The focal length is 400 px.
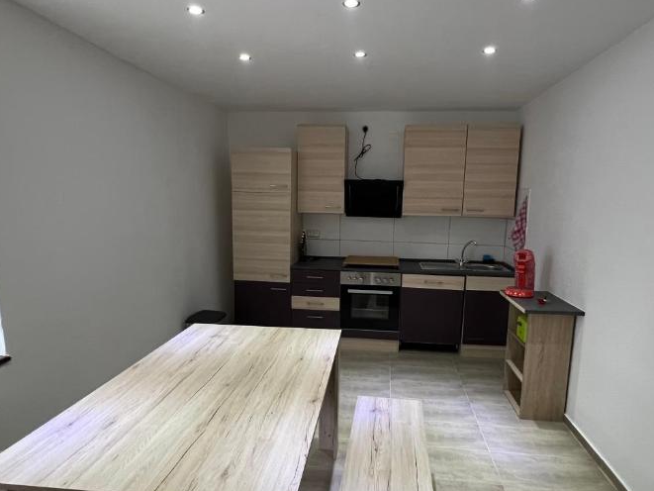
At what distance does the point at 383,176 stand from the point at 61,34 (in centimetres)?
312

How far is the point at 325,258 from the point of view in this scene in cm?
473

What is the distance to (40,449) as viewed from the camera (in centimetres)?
123

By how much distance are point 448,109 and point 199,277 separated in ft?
10.4

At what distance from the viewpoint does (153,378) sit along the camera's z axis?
173cm

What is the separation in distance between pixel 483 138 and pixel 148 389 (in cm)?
383

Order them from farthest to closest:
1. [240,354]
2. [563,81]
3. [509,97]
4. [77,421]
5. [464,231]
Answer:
[464,231], [509,97], [563,81], [240,354], [77,421]

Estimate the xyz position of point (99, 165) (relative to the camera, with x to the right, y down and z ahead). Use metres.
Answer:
(-1.48, -0.51, 2.71)

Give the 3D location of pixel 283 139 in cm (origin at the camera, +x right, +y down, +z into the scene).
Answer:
(-49, -122, 475)

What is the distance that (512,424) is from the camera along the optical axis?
2.83 m

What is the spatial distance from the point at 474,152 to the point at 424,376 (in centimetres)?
232

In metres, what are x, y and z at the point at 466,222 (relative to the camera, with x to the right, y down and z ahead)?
(1.61, -0.25, 4.54)

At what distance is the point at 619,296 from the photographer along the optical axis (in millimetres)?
2246

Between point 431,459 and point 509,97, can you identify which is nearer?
point 431,459

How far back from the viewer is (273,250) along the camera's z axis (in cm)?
435

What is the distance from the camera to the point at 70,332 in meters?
2.47

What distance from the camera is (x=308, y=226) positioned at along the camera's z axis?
4821 mm

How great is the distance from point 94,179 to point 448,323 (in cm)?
333

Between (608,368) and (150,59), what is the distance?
3.64 metres

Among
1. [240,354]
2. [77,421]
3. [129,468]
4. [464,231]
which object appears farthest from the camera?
[464,231]

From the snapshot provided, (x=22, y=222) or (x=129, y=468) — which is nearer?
(x=129, y=468)

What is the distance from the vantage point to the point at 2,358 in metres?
2.00
